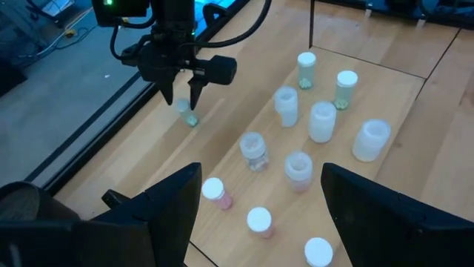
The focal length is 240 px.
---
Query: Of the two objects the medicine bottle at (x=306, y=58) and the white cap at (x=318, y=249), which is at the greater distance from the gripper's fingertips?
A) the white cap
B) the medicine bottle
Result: B
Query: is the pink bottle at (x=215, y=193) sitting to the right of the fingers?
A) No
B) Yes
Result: A
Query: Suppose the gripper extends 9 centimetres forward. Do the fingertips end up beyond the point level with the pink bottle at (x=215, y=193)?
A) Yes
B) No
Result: B
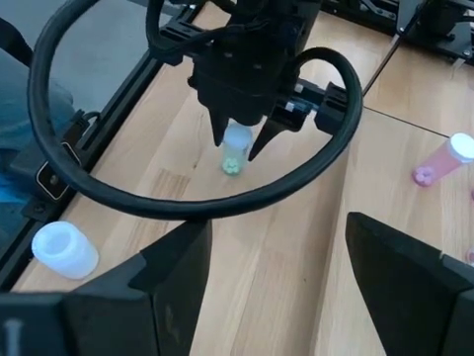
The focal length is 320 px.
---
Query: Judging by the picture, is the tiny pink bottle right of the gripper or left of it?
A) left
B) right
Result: B
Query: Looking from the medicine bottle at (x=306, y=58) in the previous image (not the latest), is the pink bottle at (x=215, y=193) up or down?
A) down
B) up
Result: A
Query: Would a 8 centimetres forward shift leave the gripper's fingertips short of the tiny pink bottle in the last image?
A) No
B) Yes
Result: B
